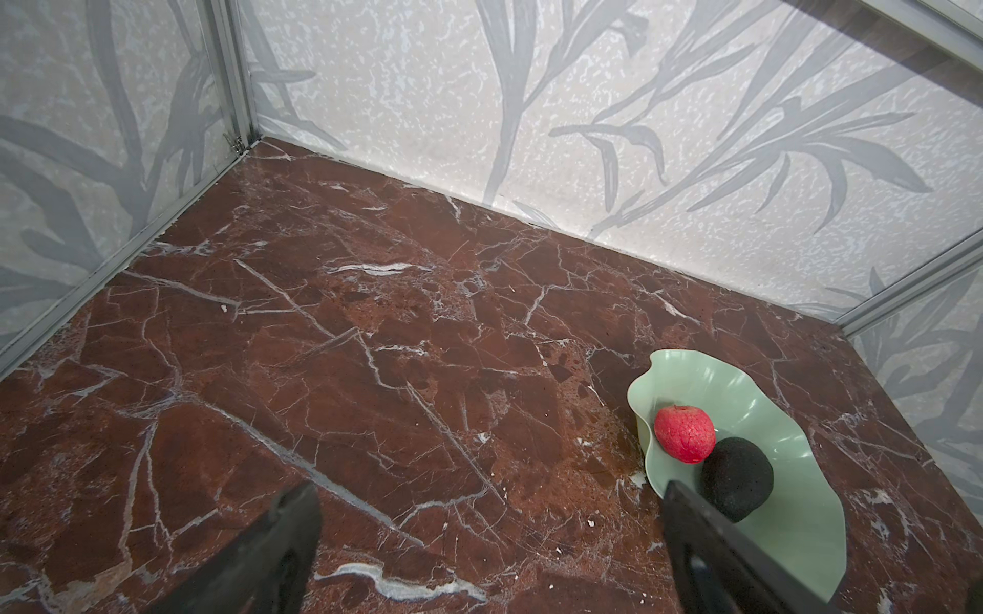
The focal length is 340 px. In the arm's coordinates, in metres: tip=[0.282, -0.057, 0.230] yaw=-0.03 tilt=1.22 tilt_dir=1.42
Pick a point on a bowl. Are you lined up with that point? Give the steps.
Bowl: at (796, 527)
Where the gripper would land if lowered straight down: (391, 589)
Gap right in the picture ≈ 0.385 m
Gap up in the picture ≈ 0.047 m
Picture right, in the arm's axes = (cos(yaw), sin(yaw)) = (cos(-0.03), sin(-0.03)) = (1.000, -0.030)
Picture up, in the arm's axes = (-sin(yaw), cos(yaw)) = (0.030, 1.000)
Move = gap right × picture right + gap up × picture up = 0.385 × (1.000, -0.030) + 0.047 × (0.030, 1.000) = (0.386, 0.035) m
Goal = tip + move = (0.282, -0.057) + (0.386, 0.035) = (0.668, -0.022) m
Distance to move = √(0.386² + 0.035²) = 0.388 m
Lined up (within 0.02 m)? 0.388 ≥ 0.02, so no
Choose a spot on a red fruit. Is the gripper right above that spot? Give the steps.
Red fruit: at (684, 427)
Where the gripper would land if lowered straight down: (391, 589)
Gap right in the picture ≈ 0.274 m
Gap up in the picture ≈ 0.126 m
Picture right, in the arm's axes = (cos(yaw), sin(yaw)) = (cos(-0.03), sin(-0.03)) = (1.000, -0.030)
Picture up, in the arm's axes = (-sin(yaw), cos(yaw)) = (0.030, 1.000)
Move = gap right × picture right + gap up × picture up = 0.274 × (1.000, -0.030) + 0.126 × (0.030, 1.000) = (0.278, 0.118) m
Goal = tip + move = (0.282, -0.057) + (0.278, 0.118) = (0.560, 0.061) m
Distance to move = √(0.278² + 0.118²) = 0.302 m
Lined up (within 0.02 m)? 0.302 ≥ 0.02, so no
